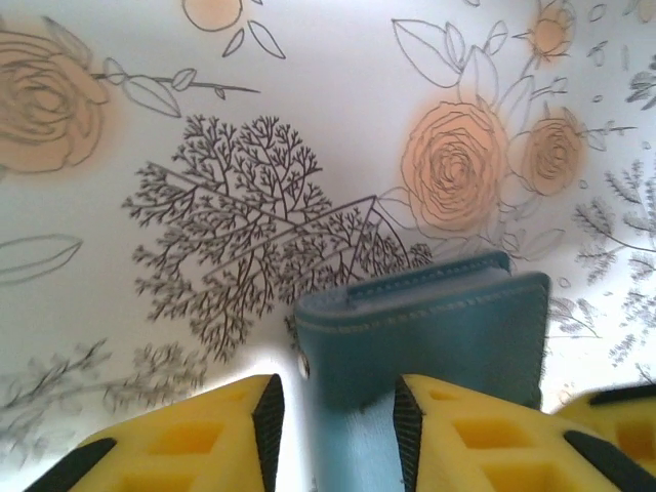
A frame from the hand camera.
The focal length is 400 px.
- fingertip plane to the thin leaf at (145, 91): 2.0 centimetres
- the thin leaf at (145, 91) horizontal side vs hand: left
